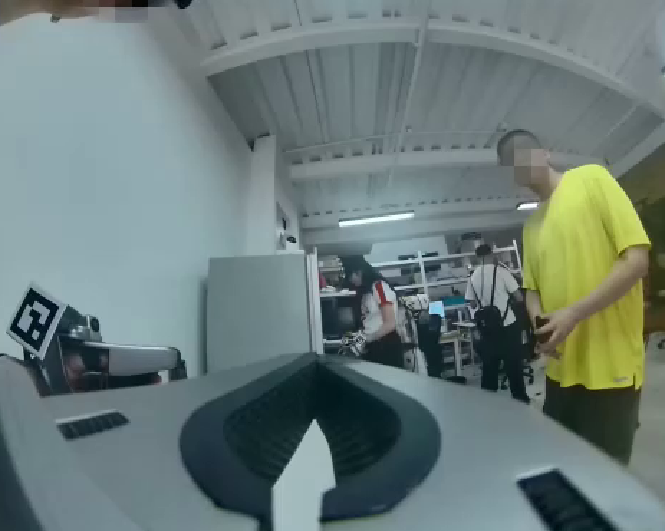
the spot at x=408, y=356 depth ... 1.63m.
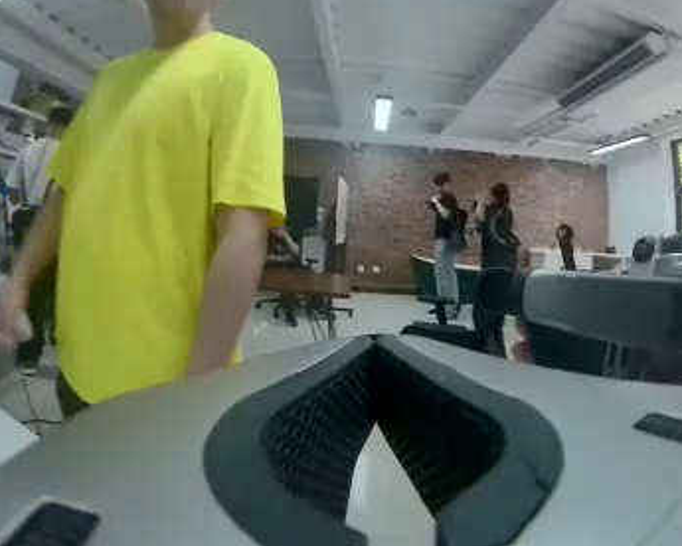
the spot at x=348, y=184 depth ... 4.59m.
